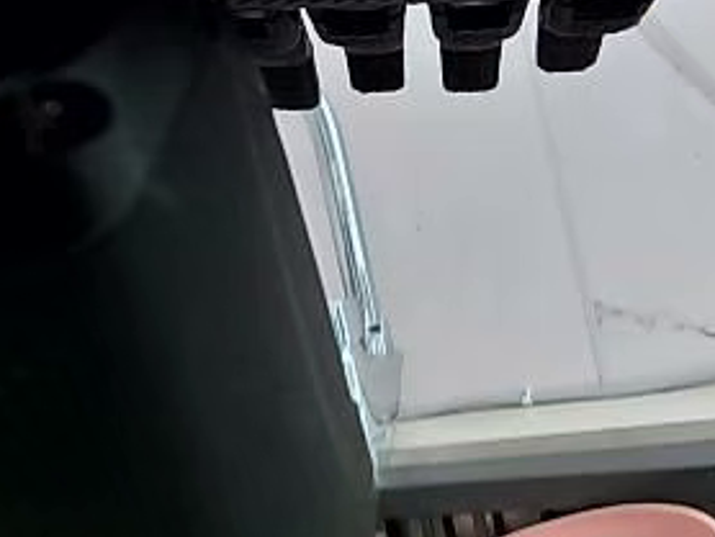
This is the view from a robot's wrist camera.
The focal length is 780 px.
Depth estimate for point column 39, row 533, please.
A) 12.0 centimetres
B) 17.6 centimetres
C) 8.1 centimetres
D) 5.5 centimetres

D)

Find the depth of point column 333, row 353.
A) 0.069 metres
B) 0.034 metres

A)

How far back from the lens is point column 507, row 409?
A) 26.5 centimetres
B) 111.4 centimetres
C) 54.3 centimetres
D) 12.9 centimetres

C)

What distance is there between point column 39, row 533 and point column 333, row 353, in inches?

1.0 inches.

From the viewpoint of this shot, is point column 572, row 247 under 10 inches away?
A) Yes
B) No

B)

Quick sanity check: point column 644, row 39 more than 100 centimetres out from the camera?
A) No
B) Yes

A)

